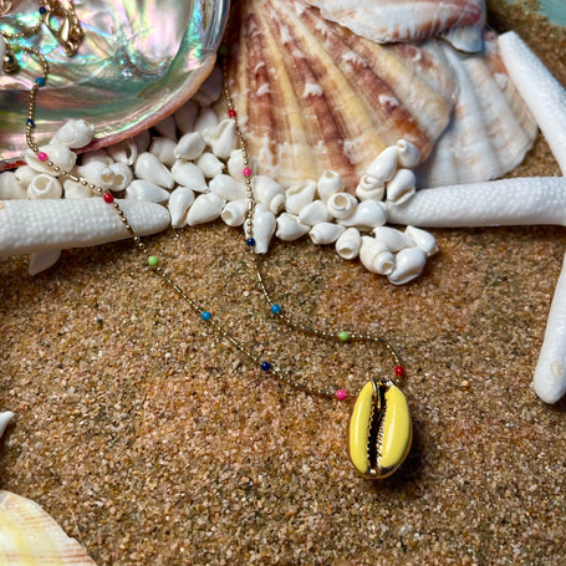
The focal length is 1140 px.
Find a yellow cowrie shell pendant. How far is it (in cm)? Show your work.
Pixel: (380, 429)
Edge pixels: (375, 478), (383, 380)
Apparent size = √((383 - 375)² + (478 - 380)²) = 98 px
True size ≈ 1.9 cm
Distance = focal length × true size / apparent size = 1140 × 1.9 / 98 = 22.1 cm
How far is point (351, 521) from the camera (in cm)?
22.3
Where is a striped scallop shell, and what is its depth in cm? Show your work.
Pixel: (327, 91)
Edge pixels: (228, 59), (444, 126)
Apparent size = √((444 - 228)² + (126 - 59)²) = 226 px
True size ≈ 5.2 cm
Distance = focal length × true size / apparent size = 1140 × 5.2 / 226 = 26.2 cm
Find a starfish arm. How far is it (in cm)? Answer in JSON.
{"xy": [44, 225], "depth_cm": 23.5}
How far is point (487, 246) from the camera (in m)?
0.264
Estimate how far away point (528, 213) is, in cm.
25.6
